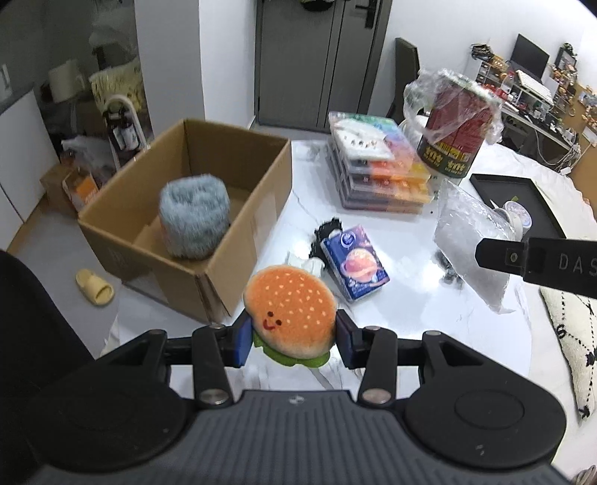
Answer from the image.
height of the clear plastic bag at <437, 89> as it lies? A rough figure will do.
8 inches
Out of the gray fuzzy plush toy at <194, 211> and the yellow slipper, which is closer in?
the gray fuzzy plush toy
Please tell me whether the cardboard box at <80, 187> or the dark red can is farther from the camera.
the cardboard box
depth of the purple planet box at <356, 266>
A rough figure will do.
12 inches
